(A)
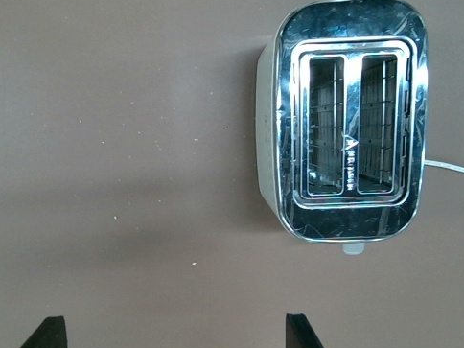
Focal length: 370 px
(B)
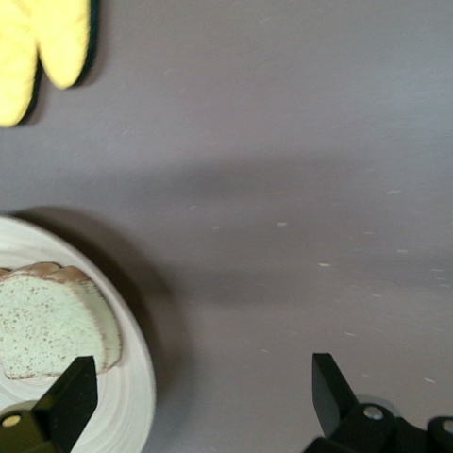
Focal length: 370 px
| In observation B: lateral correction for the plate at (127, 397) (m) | left by 0.08 |
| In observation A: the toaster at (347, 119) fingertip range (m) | 0.29 |
